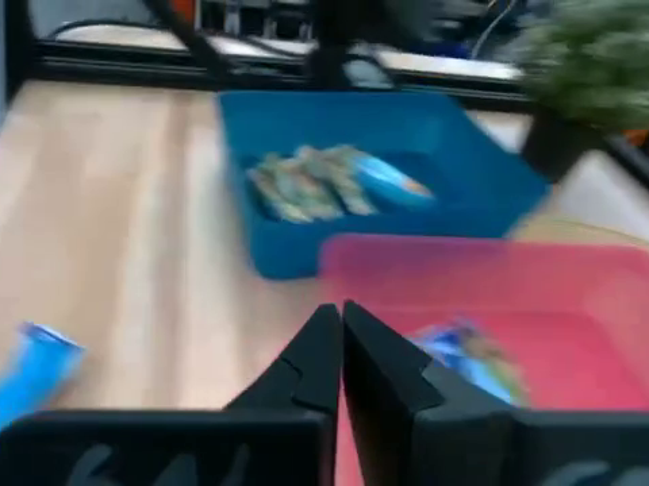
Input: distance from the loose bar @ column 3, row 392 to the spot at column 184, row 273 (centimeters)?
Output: 13.9
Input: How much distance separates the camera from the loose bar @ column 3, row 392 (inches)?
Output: 8.3
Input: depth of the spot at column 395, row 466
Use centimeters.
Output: 6.5
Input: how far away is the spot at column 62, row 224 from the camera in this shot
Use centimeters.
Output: 33.5
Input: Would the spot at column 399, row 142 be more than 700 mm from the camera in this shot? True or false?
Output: false
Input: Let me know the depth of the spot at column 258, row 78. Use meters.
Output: 0.530
